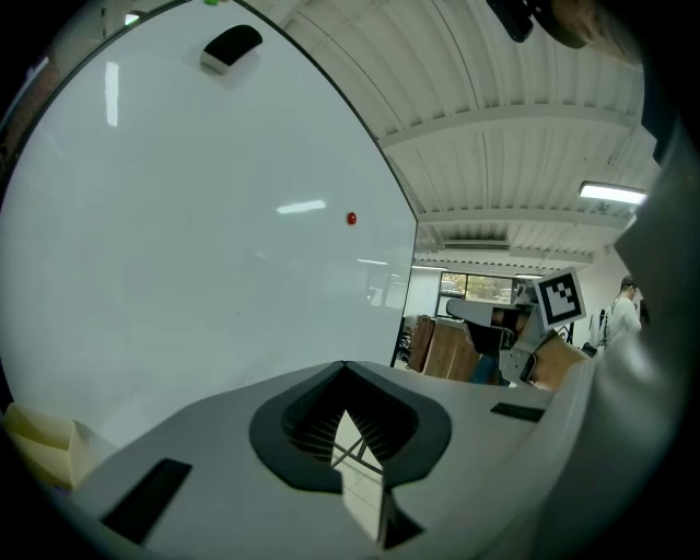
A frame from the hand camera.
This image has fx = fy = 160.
depth at the point at 269,205	0.2 meters
distance from camera to the point at 479,273	4.4 meters
depth reading for the point at 441,280	5.2 meters
which farther the point at 230,256 or the point at 400,356	the point at 400,356
3D distance between the point at 269,205 and the point at 400,356	4.1 meters
front-most of the point at 373,219, the point at 456,234	the point at 373,219
